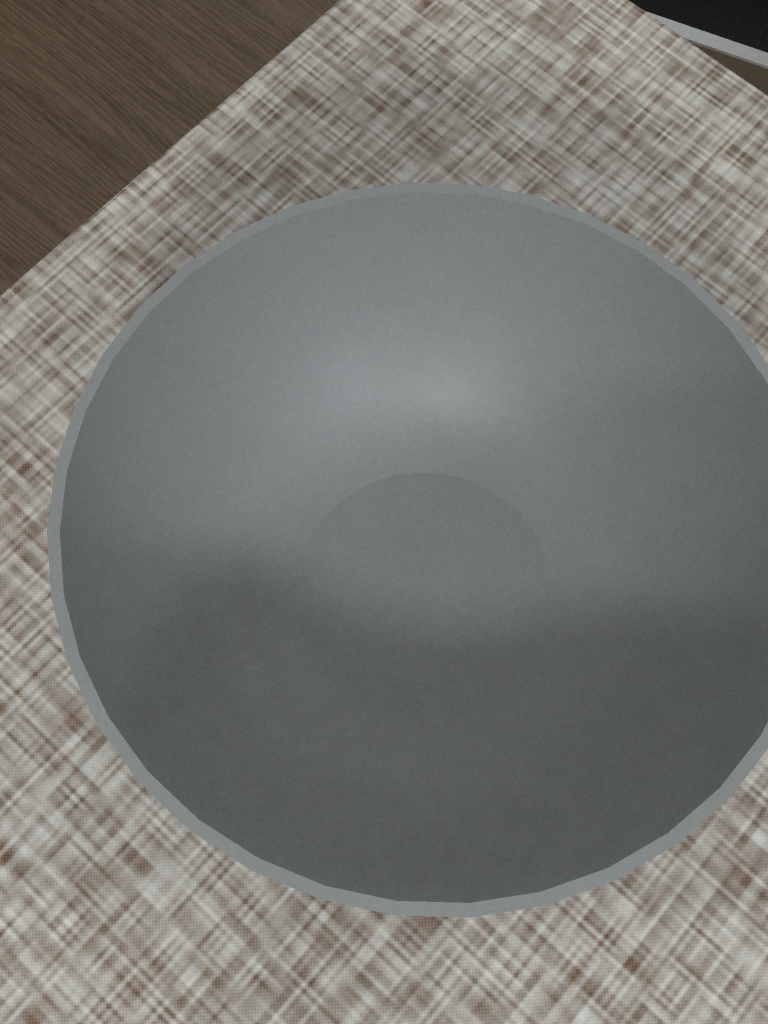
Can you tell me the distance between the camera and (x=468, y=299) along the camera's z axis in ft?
1.188

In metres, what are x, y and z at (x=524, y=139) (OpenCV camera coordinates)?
(0.048, -0.126, 0.427)

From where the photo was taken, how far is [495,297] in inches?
14.18

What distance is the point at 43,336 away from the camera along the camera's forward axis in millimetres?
398

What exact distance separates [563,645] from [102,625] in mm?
131

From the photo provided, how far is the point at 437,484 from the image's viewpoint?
1.243 feet

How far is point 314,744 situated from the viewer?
13.57 inches

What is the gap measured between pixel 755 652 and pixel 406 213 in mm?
146

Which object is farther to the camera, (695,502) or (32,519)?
(32,519)

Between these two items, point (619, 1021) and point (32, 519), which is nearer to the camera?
point (619, 1021)

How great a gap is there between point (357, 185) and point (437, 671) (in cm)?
16.7

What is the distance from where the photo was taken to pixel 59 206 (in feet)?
4.635

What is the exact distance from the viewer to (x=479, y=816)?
12.90 inches

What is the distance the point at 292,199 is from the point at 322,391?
0.270 ft

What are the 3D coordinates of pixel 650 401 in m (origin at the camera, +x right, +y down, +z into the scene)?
(0.075, -0.031, 0.353)

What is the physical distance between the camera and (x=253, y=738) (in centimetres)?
33.6

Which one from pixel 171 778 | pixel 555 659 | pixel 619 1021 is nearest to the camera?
pixel 171 778

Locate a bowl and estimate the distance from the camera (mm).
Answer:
(424,549), 372 mm
